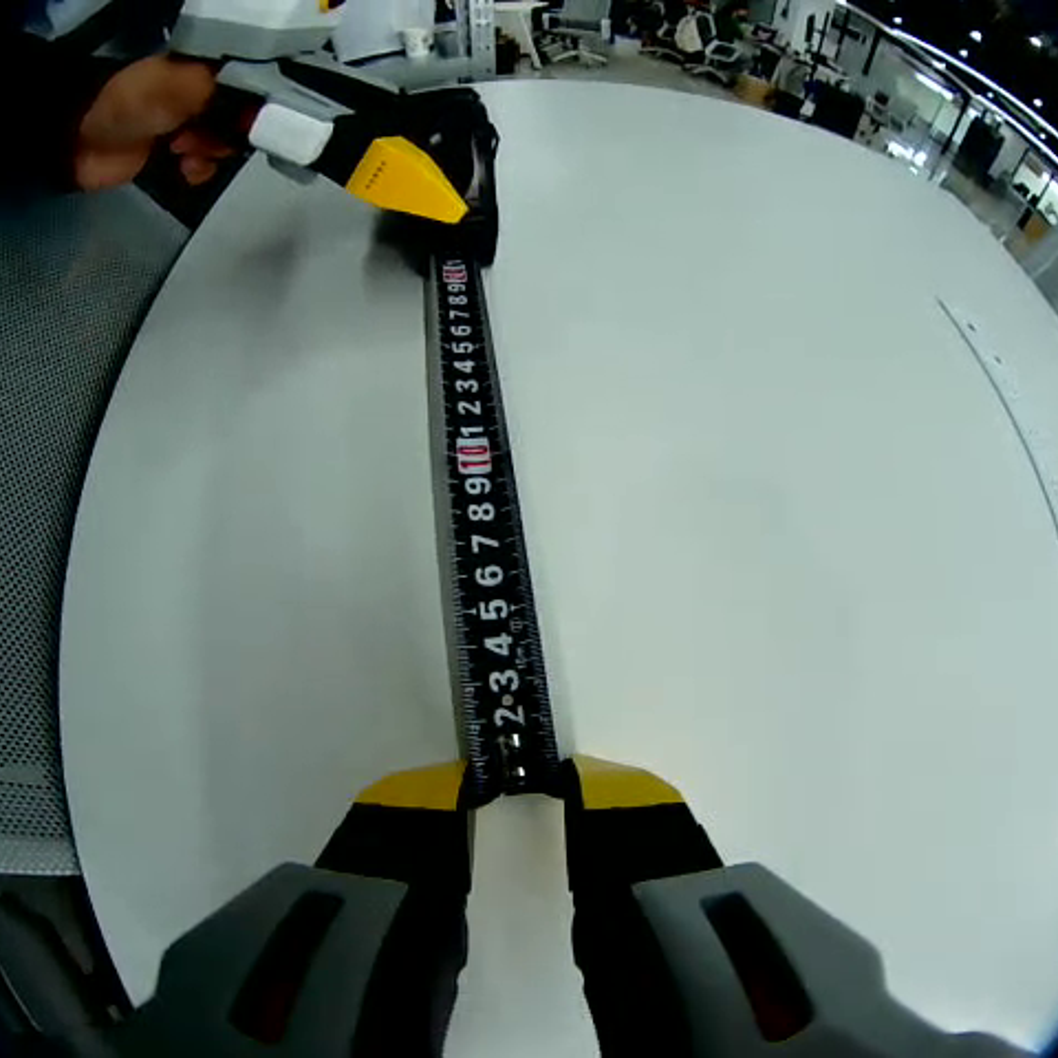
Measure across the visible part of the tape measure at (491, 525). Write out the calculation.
Actual size ≈ 2.2 cm
Endpoints: (445, 530), (521, 522)
Size in the image = √((521 - 445)² + (530 - 522)²) = 76 px
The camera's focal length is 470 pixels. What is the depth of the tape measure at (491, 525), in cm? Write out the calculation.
Distance = focal length · actual size / size in the image = 470 · 2.2 / 76 = 13.6 cm
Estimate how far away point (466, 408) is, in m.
0.151
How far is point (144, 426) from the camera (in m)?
0.179
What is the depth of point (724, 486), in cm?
15.6
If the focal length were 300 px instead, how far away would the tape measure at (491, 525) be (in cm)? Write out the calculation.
Distance = focal length · actual size / size in the image = 300 · 2.2 / 76 = 8.7 cm
